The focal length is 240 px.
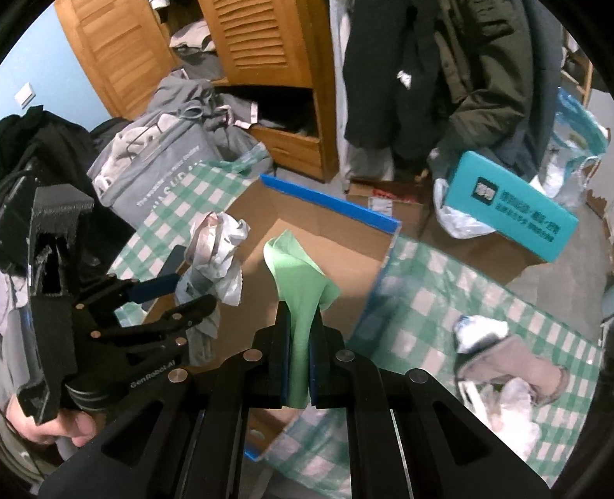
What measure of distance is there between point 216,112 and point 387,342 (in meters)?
0.98

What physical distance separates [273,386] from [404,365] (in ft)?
0.93

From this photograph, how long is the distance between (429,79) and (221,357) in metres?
0.65

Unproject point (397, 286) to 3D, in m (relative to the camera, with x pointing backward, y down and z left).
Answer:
(-0.332, 0.053, -0.133)

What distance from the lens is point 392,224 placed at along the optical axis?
27.6 centimetres

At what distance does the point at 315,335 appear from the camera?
0.307ft

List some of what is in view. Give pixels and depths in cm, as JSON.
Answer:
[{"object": "green-and-white checked sheet", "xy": [481, 301], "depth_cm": 30.1}, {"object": "box", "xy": [344, 254], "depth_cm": 38.8}, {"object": "light green soft bag", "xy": [298, 278], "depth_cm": 12.0}]

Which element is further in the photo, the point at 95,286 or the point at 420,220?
the point at 420,220

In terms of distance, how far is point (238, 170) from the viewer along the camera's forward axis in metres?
0.62

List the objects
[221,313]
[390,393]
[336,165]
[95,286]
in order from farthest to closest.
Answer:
1. [336,165]
2. [221,313]
3. [95,286]
4. [390,393]

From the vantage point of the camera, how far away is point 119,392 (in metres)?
0.08

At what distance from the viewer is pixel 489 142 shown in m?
0.33

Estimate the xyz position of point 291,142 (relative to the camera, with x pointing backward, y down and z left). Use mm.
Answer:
(-861, -414, 59)

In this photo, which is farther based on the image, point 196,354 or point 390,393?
point 196,354

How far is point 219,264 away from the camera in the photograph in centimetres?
19.0

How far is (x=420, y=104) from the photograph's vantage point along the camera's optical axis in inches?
16.16

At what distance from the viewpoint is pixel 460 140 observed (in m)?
0.36

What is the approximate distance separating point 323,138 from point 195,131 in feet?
1.41
